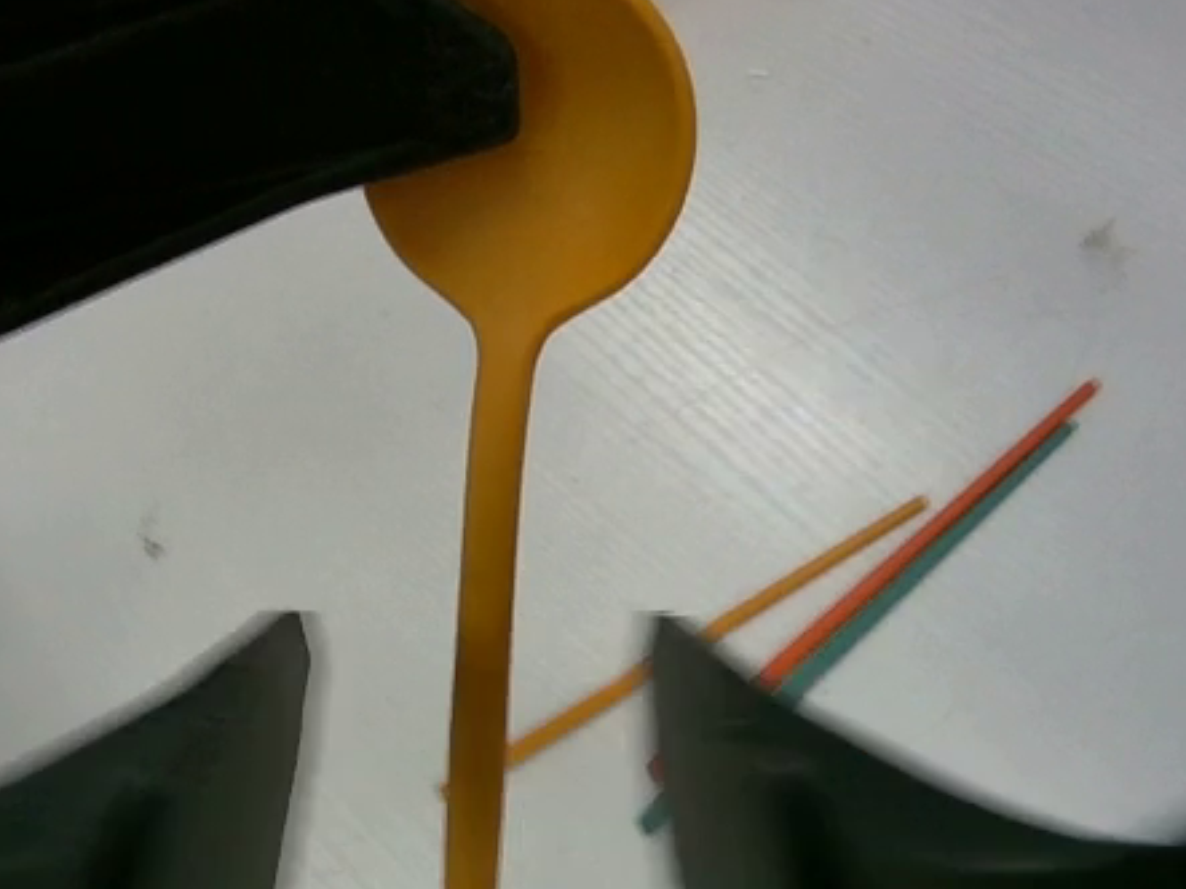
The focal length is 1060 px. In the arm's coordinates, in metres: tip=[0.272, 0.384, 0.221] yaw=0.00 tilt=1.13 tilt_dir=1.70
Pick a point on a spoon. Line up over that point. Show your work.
Spoon: pixel (534, 143)
Where the gripper would land: (473, 635)
Offset right in the picture ≈ 0.017 m
Offset up in the picture ≈ 0.054 m
Picture right, in the arm's axes = (cos(yaw), sin(yaw)) = (cos(0.00), sin(0.00)) = (1.000, 0.000)
Picture up, in the arm's axes = (-sin(yaw), cos(yaw)) = (0.000, 1.000)
Move = offset right × picture right + offset up × picture up = 0.017 × (1.000, 0.000) + 0.054 × (0.000, 1.000) = (0.017, 0.054) m
New position = tip + move = (0.272, 0.384) + (0.017, 0.054) = (0.289, 0.438) m
Distance to move = √(0.017² + 0.054²) = 0.057 m
Lined up to begin with (within 0.02 m)? 0.057 ≥ 0.02, so no
